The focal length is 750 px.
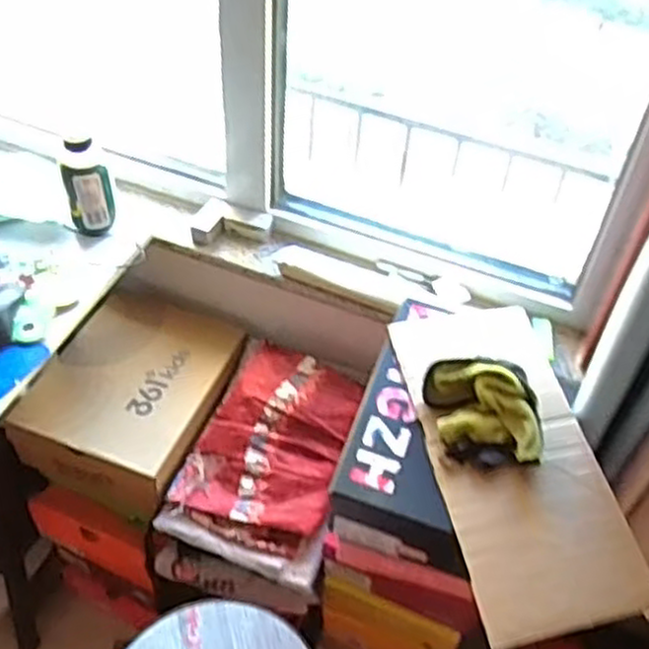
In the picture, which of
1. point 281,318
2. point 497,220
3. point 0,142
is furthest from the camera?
point 497,220

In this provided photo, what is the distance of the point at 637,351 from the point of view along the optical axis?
2.649ft

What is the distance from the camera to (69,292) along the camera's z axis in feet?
3.554

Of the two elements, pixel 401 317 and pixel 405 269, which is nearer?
pixel 401 317

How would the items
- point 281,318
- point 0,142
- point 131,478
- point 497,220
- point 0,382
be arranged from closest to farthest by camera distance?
1. point 0,382
2. point 131,478
3. point 281,318
4. point 0,142
5. point 497,220

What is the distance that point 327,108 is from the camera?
82.37 inches

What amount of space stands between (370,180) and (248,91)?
1.036 m

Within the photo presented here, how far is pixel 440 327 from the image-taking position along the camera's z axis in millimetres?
976

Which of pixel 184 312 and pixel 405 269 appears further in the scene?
pixel 184 312

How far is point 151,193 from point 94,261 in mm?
185

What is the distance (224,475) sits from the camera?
1122 millimetres

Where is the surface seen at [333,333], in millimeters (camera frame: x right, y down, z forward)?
(15, 14, 1166)

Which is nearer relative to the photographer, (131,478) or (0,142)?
(131,478)

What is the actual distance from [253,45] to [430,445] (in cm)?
58.3

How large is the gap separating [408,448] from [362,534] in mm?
118

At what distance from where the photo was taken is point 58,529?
1.314 m

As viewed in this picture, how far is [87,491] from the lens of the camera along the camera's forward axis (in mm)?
1236

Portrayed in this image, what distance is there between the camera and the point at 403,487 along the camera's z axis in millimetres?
834

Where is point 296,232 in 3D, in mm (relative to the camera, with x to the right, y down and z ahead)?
(-45, -150, 1220)

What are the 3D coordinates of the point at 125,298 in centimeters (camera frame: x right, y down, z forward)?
(-34.3, -4.6, 131.9)

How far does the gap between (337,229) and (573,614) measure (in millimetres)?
682

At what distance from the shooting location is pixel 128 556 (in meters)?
1.271

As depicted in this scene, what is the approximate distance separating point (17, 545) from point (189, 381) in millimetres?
456
